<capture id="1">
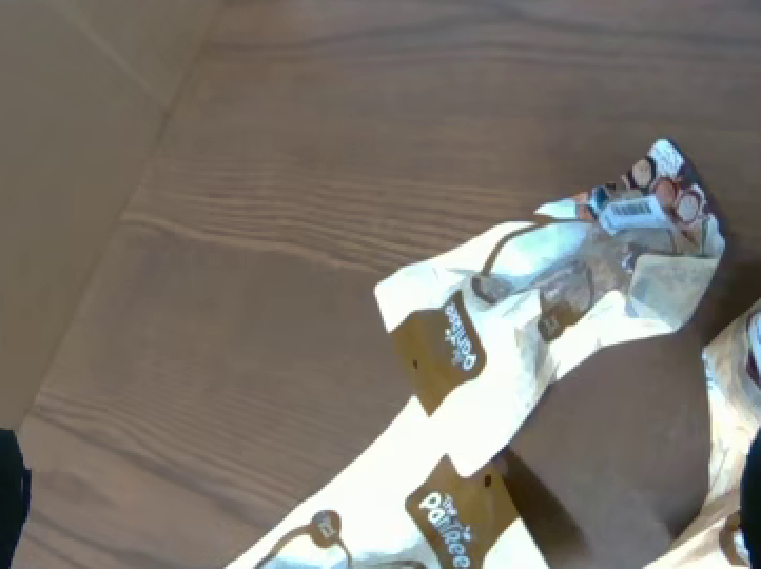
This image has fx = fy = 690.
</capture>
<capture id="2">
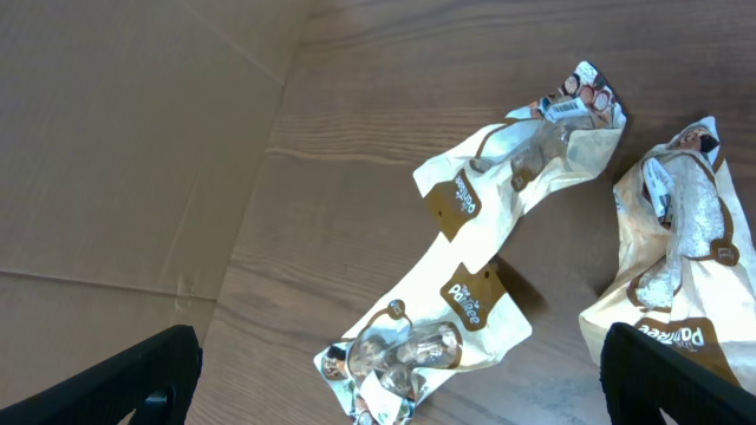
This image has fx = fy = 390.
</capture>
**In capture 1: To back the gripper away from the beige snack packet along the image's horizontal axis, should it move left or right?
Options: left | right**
left

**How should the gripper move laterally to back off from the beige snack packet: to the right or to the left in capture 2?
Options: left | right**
left

